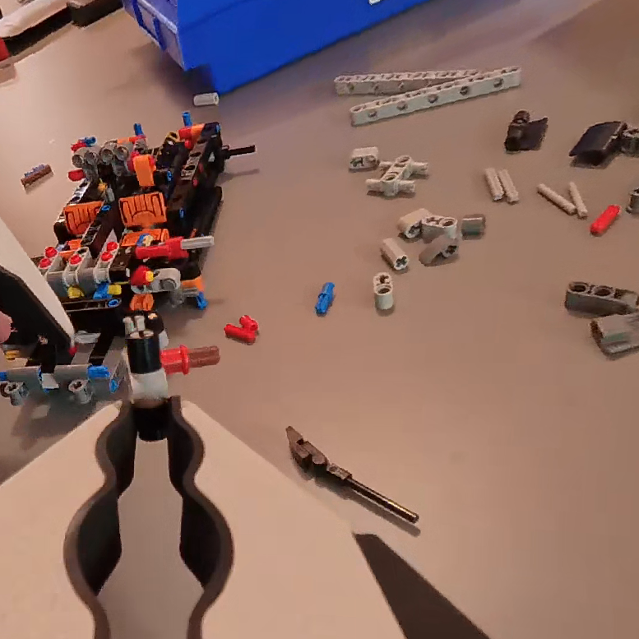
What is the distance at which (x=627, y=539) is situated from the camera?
207 millimetres

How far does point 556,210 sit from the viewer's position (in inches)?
13.29

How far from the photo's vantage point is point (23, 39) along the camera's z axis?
2.510 ft

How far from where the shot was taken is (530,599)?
195 millimetres

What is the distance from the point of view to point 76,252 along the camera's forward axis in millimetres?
311

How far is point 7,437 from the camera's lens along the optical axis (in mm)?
275

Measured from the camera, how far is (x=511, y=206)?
0.345 meters
